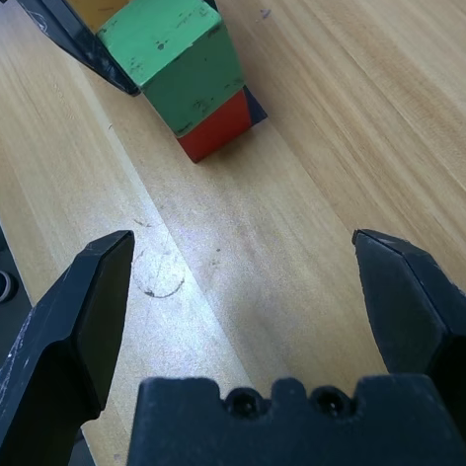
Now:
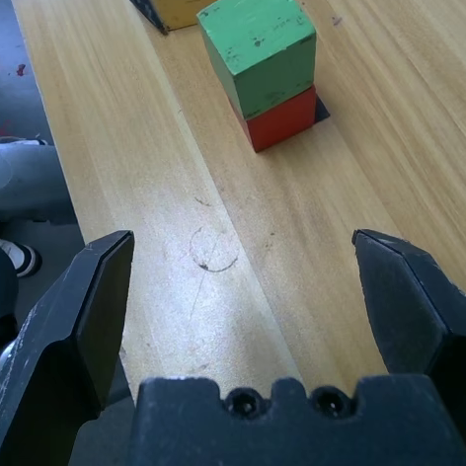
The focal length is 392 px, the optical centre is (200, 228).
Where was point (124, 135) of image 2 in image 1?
[54, 159]
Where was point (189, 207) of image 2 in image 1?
hidden
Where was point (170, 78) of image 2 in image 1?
[97, 92]
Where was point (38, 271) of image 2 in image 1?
[15, 295]
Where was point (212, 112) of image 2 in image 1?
[144, 124]
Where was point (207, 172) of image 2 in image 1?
[144, 190]
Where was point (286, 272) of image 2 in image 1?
[237, 290]
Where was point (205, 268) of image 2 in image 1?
[151, 294]
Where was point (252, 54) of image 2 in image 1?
[156, 59]
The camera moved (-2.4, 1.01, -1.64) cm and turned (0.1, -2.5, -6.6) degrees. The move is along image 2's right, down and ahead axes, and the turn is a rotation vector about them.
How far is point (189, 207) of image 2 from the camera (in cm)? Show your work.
Same point in image 1: hidden, so can't triangulate
Depth by eye ≈ 23.8 cm
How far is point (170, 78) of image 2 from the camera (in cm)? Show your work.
Same point in image 1: (97, 92)
Lens distortion: small
Without the rotation = (97, 92) rotated by (-0.1, 2.5, 6.6) degrees = (131, 84)
Shift in x = 131 - 170 = -39 px
Pixels from centre = 131 - 200 = -69 px
Depth = (focal length · move right - pixels from centre · move ahead) / shift = (392 · (-2.4) - (-69) · (-1.64)) / (-39) = (-940.8 - 113.16) / (-39) = -1053.96 / (-39) = 27.0 cm
